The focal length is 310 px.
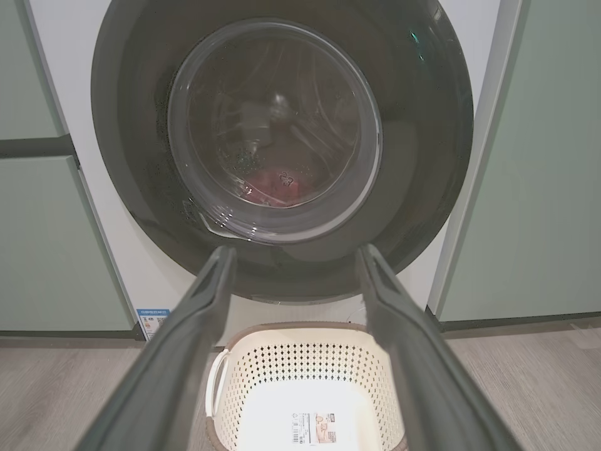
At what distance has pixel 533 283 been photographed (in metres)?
0.619

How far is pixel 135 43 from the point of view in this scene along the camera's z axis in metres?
0.354

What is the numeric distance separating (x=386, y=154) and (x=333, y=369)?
435 millimetres

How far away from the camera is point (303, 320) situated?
2.105 ft

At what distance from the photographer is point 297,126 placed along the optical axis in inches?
18.07

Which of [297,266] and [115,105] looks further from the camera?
[297,266]

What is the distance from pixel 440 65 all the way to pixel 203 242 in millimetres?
409

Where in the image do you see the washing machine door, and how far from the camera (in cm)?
[419, 156], 37.5 cm

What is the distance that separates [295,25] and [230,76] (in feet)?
0.363

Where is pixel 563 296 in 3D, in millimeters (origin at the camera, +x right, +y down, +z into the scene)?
(563, 153, 643)

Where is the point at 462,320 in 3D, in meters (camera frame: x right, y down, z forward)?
(0.350, 0.206, 0.667)

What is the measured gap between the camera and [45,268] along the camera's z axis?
57.0 centimetres

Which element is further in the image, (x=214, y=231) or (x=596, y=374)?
(x=596, y=374)

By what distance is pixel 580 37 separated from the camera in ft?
1.273

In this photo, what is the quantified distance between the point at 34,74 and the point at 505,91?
2.106ft

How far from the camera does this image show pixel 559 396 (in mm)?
592

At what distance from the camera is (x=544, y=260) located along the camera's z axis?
588 millimetres

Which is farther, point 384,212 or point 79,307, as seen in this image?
point 79,307
